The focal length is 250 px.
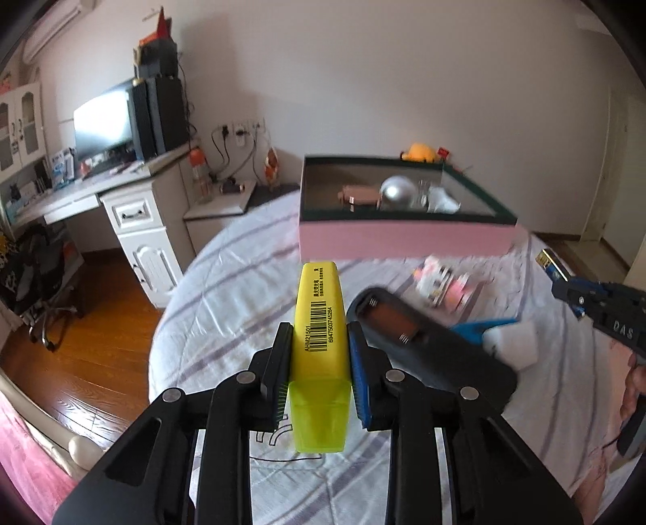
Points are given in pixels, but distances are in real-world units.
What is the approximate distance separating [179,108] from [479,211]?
1.274 m

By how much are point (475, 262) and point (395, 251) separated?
108mm

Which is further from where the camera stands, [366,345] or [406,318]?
[406,318]

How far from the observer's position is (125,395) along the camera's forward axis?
2.416ft

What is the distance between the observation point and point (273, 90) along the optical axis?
3.299 feet

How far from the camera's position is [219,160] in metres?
1.188

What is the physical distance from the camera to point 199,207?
3.441ft

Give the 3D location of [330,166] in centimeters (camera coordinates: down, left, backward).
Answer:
(-17.7, -2.5, -42.3)

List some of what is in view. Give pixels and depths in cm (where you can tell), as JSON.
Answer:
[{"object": "yellow highlighter", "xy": [320, 323], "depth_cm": 11.1}, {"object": "monitor", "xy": [109, 125]}, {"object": "pink box", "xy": [404, 238], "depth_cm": 25.3}, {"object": "white adapter", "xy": [513, 343], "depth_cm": 14.0}, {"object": "long black tray", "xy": [428, 343], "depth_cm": 15.7}]

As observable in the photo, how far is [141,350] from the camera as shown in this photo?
0.928 meters

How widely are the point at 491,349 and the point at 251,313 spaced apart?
0.198 metres

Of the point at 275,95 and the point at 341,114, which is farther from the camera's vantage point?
the point at 341,114

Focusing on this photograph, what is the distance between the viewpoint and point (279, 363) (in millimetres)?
84

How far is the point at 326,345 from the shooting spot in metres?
0.101

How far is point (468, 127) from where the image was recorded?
1.133 m

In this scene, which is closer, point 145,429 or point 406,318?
point 145,429

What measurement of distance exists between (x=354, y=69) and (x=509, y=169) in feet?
4.175

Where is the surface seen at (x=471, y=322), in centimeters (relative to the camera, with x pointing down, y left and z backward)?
(5.2, -14.1, -19.1)
